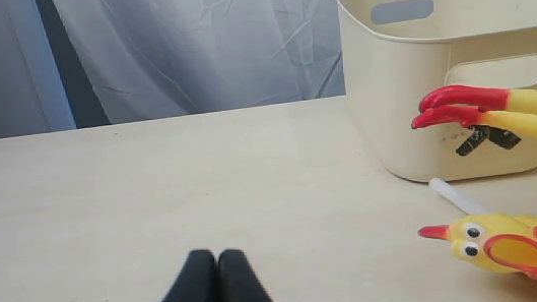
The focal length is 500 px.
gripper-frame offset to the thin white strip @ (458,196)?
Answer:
Using the gripper's own axes, the move from the fingertips to the thin white strip @ (458,196) is 214 millimeters to the right, 122 millimeters down and 301 millimeters forward.
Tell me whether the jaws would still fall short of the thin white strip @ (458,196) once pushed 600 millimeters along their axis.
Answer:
No.
